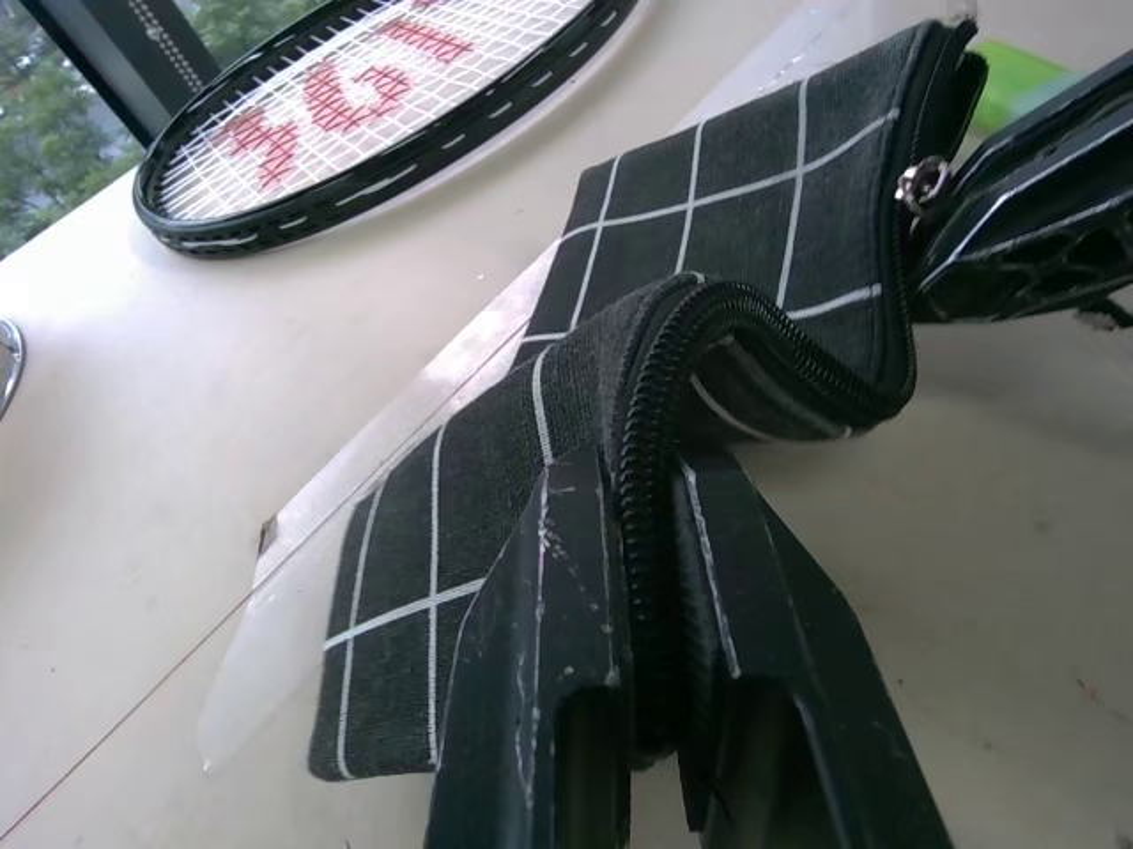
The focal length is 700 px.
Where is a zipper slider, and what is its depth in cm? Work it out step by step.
Pixel: (923, 184)
Edge pixels: (904, 203), (946, 161)
Span in the image = √((946 − 904)² + (203 − 161)²) = 59 px
Physical span ≈ 1.0 cm
Depth = focal length × physical span ÷ span in the image = 700 × 1.0 ÷ 59 = 11.9 cm
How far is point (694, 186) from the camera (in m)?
0.19
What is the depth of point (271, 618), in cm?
20.4
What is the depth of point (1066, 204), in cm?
10.7
